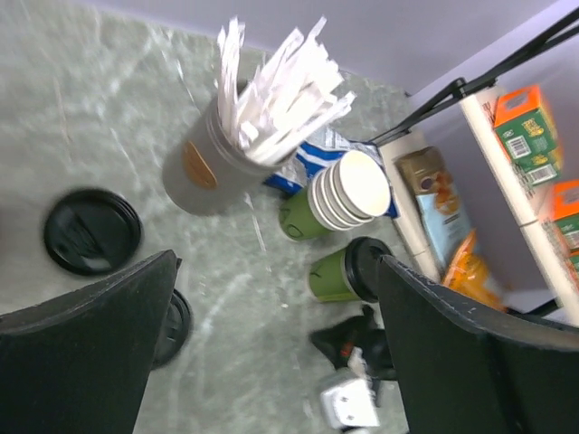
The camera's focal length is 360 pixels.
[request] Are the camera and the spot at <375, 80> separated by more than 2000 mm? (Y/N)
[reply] N
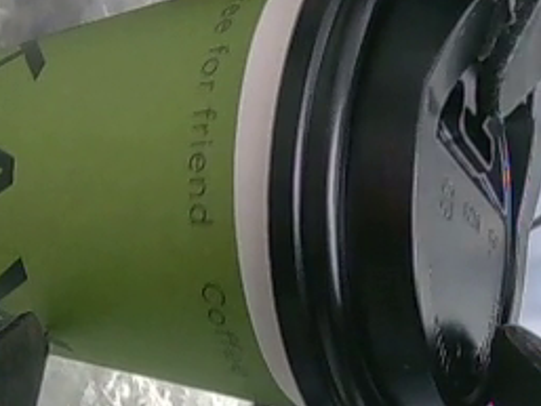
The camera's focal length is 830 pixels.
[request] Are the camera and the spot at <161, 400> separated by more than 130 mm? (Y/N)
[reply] Y
